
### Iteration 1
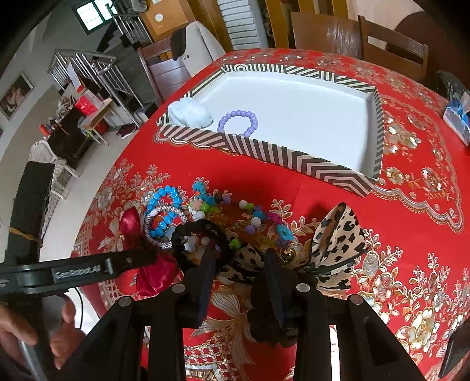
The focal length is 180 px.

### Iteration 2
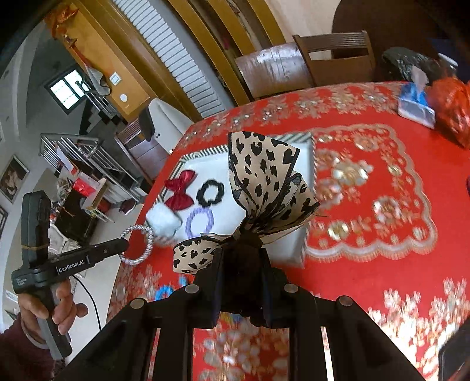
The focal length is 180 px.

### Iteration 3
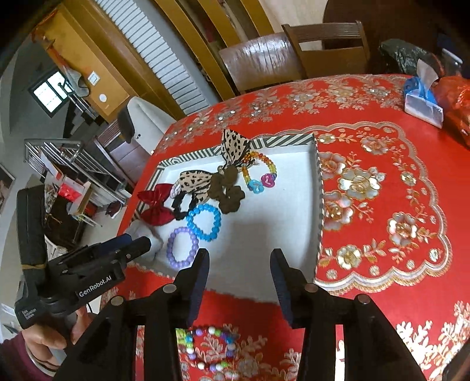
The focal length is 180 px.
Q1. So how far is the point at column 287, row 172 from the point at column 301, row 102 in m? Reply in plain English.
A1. ~0.218 m

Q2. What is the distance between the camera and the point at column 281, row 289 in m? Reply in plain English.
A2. The point at column 281, row 289 sits about 0.092 m away.

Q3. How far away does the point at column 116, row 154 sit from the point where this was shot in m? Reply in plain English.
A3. 0.845 m, roughly.

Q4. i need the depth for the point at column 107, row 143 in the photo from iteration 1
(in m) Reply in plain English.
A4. Roughly 1.959 m.

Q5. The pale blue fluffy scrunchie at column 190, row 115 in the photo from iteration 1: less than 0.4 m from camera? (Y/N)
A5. Y

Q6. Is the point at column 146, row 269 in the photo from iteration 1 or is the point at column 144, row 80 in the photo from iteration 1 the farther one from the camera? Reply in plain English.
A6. That's the point at column 144, row 80 in the photo from iteration 1.

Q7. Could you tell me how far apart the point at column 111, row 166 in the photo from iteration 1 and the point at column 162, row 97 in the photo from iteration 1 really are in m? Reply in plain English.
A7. The distance is about 1.298 m.

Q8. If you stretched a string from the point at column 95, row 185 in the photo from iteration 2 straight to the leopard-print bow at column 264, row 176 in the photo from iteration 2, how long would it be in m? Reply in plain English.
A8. Looks like 2.874 m.

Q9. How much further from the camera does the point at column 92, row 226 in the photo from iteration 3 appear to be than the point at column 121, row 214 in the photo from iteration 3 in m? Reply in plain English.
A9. Close to 0.304 m.

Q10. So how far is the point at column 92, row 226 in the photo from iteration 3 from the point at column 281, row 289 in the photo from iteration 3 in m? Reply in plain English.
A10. The distance is about 3.180 m.

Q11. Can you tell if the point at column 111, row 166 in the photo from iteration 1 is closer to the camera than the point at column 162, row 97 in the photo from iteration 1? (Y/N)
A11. N

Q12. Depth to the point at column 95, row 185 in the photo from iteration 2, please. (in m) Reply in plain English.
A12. 2.059 m, roughly.

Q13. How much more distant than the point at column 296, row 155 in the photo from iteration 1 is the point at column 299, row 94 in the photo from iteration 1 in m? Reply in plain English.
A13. Around 0.091 m deeper.

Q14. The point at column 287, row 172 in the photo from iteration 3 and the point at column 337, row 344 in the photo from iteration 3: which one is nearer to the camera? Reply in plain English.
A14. That would be the point at column 337, row 344 in the photo from iteration 3.

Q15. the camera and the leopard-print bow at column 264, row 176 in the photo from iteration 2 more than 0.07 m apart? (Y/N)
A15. Y

